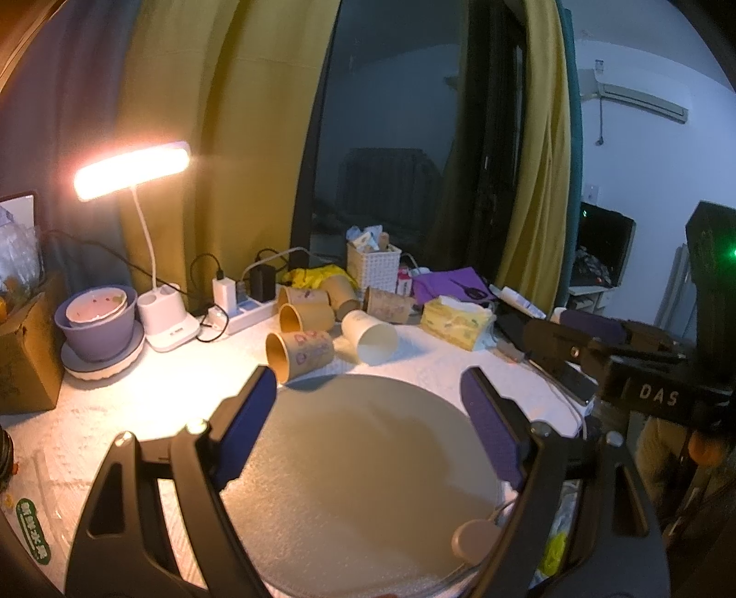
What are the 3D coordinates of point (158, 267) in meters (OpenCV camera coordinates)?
(-0.364, -0.054, 0.394)

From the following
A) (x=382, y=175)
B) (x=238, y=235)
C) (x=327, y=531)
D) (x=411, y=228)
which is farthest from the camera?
(x=411, y=228)

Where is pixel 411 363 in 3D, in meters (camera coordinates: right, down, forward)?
(0.074, 0.106, 0.444)

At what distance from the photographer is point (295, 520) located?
192 mm

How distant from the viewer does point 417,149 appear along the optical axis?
2.914 feet

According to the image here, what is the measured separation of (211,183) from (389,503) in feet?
1.718

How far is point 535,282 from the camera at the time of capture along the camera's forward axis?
105.7 centimetres

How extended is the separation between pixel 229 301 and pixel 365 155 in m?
0.560

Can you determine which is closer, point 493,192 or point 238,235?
point 238,235

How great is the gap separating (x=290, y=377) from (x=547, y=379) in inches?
16.77

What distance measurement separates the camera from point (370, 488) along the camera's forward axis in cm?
23.8

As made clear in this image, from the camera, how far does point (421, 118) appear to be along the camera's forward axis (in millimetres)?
853

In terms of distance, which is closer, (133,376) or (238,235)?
(133,376)

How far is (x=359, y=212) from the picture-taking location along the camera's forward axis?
2.650ft

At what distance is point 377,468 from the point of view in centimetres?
26.3

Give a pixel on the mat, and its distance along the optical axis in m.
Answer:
(359, 483), 0.242 m

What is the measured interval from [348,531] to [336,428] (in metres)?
0.134

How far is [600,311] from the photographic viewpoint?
134.6cm
